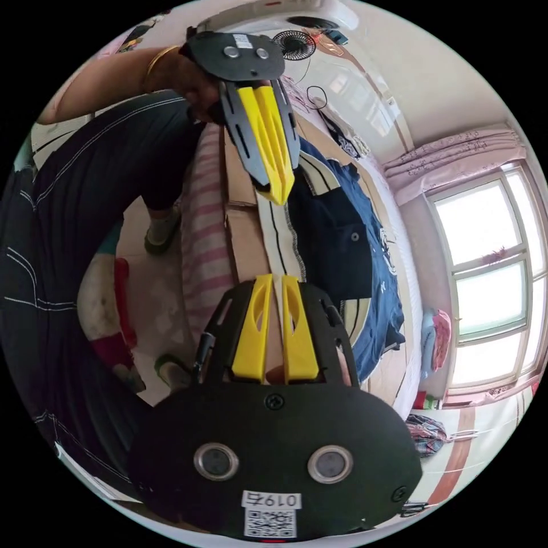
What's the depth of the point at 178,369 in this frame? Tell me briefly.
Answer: Roughly 57.2 centimetres.
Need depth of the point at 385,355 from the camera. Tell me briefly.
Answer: Roughly 44.0 centimetres from the viewpoint.
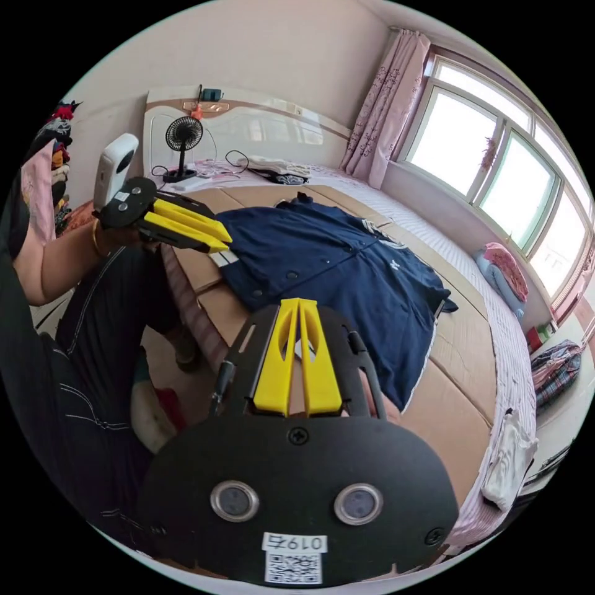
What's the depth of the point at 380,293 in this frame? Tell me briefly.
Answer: Roughly 40.0 centimetres.
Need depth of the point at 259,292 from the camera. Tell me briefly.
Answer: Roughly 31.3 centimetres from the viewpoint.
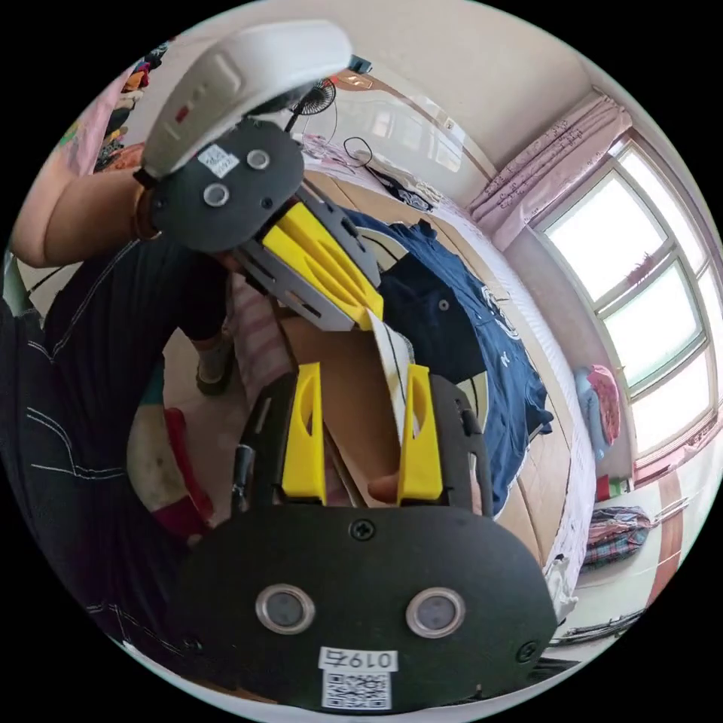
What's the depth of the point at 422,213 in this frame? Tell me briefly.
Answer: Roughly 81.1 centimetres.
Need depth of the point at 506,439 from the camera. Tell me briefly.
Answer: Roughly 33.3 centimetres from the viewpoint.
